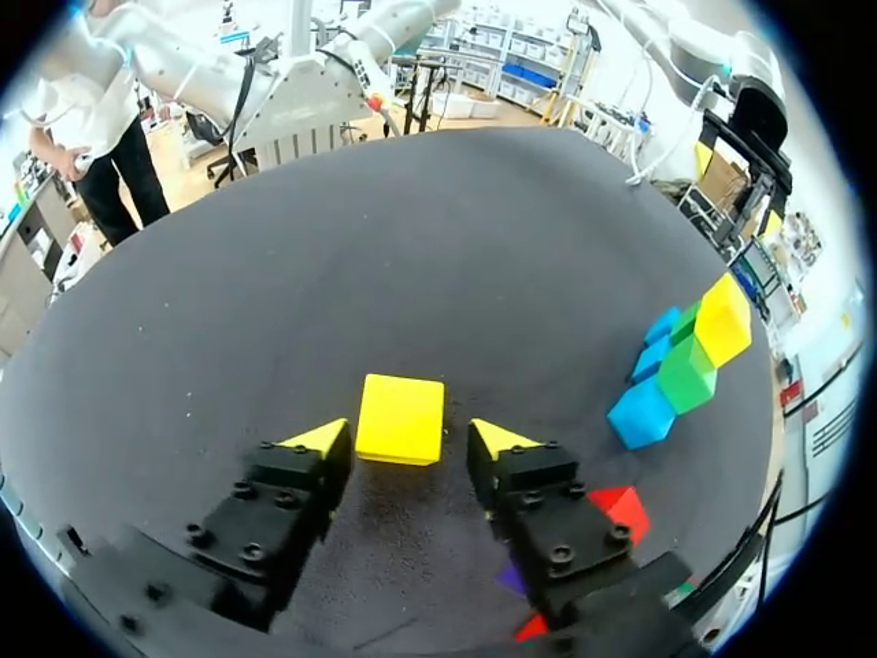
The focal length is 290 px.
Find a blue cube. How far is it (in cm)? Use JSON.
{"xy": [640, 417], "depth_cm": 11.8}
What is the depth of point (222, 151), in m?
1.698
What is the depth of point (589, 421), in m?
0.138
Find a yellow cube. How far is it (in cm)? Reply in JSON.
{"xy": [403, 410], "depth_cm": 10.0}
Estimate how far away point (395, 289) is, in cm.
16.8
